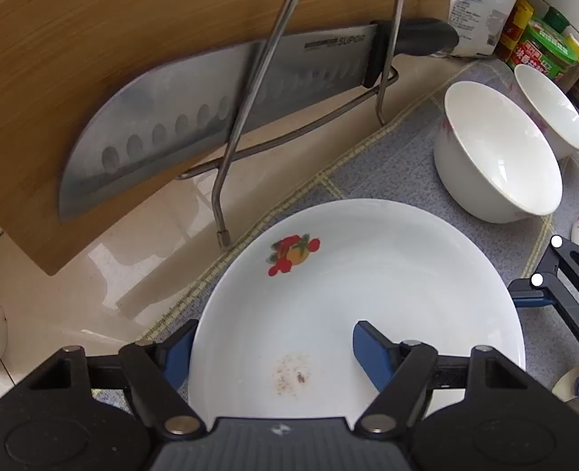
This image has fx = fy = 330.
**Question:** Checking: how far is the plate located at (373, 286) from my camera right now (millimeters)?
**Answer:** About 177 millimeters from the camera.

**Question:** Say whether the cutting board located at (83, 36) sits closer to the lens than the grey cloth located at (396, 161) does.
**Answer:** Yes.

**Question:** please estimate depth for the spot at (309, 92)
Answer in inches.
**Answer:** About 6.3 inches.

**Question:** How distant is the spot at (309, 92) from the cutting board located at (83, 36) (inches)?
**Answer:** About 4.5 inches, straight-line.

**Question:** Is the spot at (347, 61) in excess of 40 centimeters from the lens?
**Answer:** No.

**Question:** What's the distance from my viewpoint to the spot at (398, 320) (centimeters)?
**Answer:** It's about 17.2 centimeters away.

